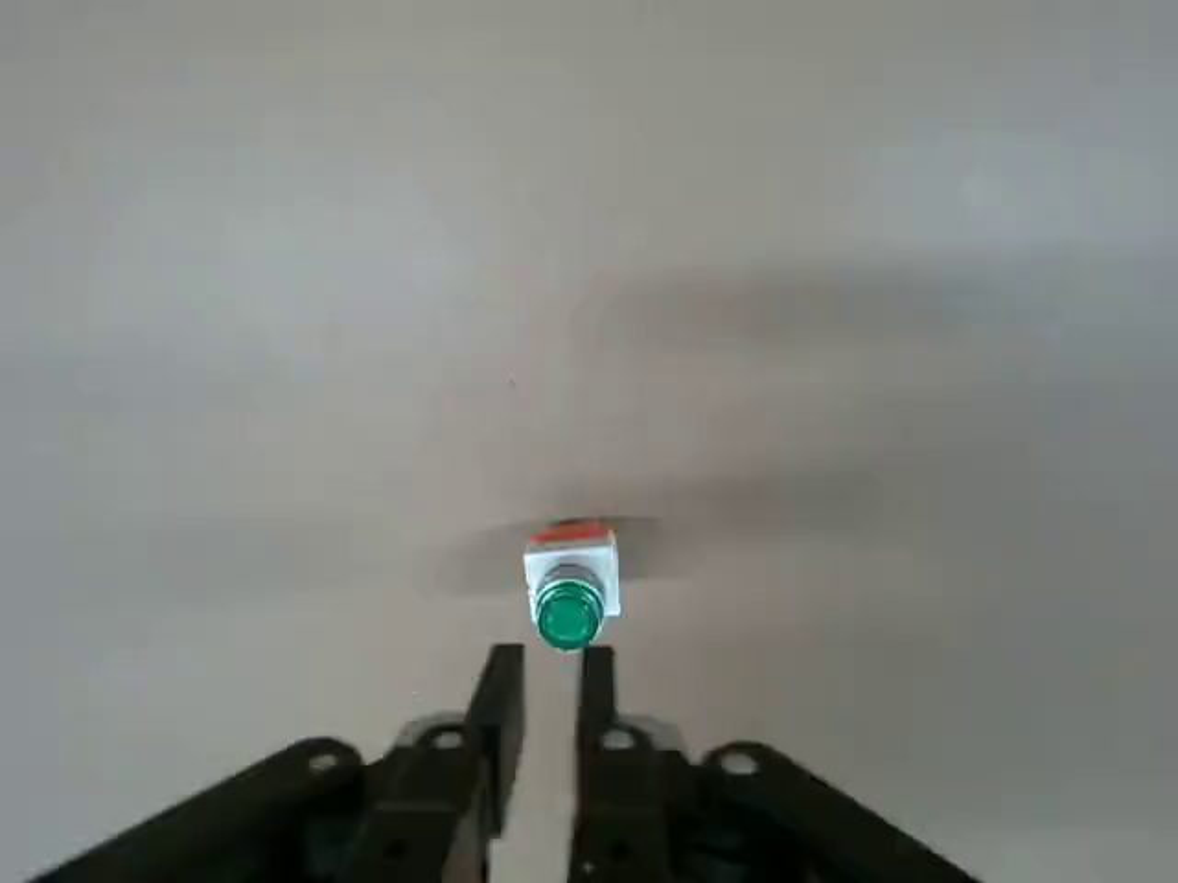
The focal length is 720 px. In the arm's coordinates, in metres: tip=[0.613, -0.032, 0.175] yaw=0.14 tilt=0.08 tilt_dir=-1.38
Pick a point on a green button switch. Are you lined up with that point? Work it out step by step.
Green button switch: pixel (571, 585)
Going straight down, the gripper lands at: (578, 485)
Gap right in the picture ≈ -0.001 m
Gap up in the picture ≈ -0.021 m
Picture right, in the arm's axes = (cos(yaw), sin(yaw)) = (cos(0.14), sin(0.14)) = (0.990, 0.140)
Picture up, in the arm's axes = (-sin(yaw), cos(yaw)) = (-0.140, 0.990)
Move = gap right * picture right + gap up * picture up = -0.001 * (0.990, 0.140) + (-0.021) * (-0.140, 0.990) = (0.002, -0.021) m
Goal = tip + move = (0.613, -0.032) + (0.002, -0.021) = (0.615, -0.053) m
Length of the move = sqrt(0.002^2 + (-0.021)^2) = 0.021 m
Lined up (within 0.02 m)? 0.021 >= 0.02, so no
